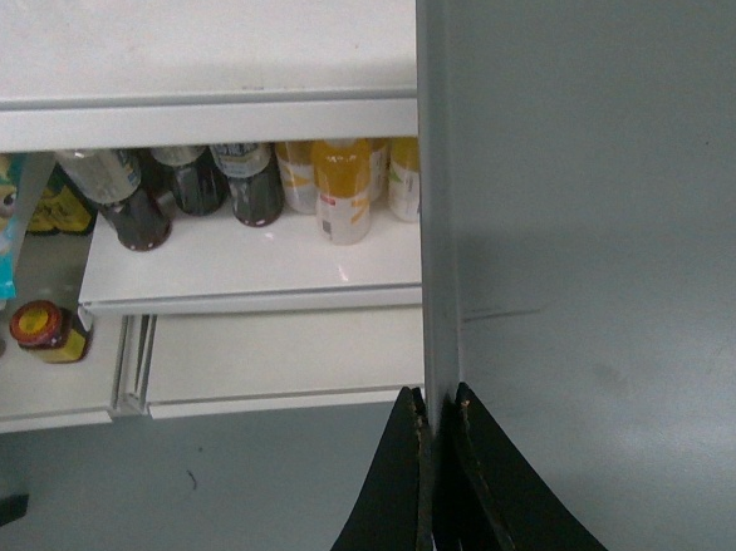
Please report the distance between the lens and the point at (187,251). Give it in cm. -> 62.6 cm.
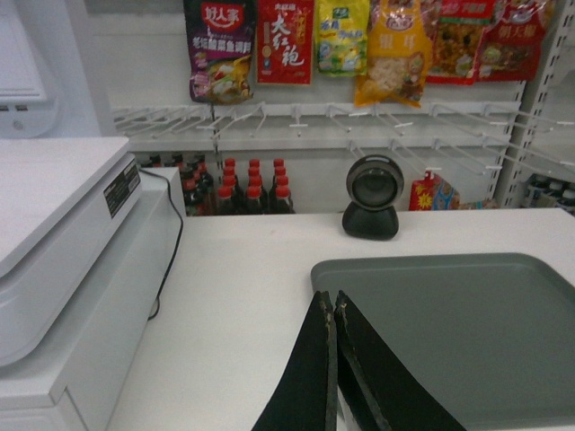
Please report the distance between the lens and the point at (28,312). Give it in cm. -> 24.1 cm.
